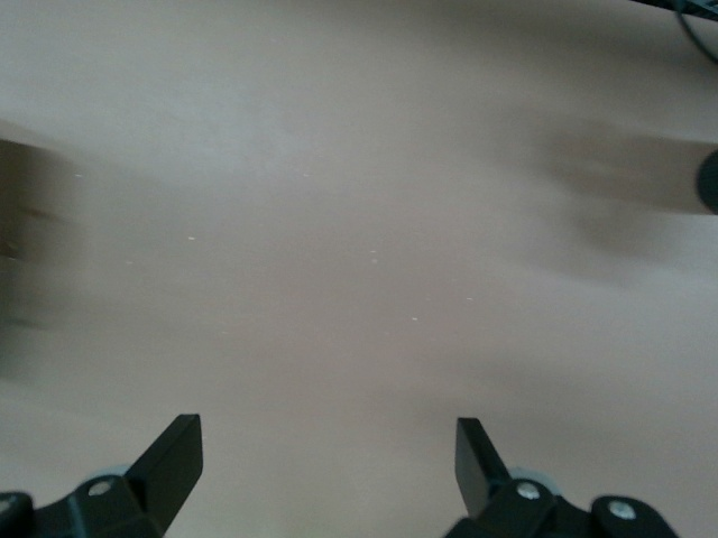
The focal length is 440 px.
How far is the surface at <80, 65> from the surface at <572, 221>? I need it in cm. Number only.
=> 72.7
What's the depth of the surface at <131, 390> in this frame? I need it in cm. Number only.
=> 65.8
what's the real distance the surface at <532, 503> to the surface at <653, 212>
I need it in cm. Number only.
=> 62.4
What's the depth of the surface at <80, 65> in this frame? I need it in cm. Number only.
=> 61.1
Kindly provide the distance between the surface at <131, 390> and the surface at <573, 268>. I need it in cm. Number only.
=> 67.6
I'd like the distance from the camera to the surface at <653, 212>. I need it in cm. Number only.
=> 59.1
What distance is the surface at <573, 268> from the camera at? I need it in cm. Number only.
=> 60.4
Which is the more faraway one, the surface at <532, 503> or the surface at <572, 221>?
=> surface at <572, 221>
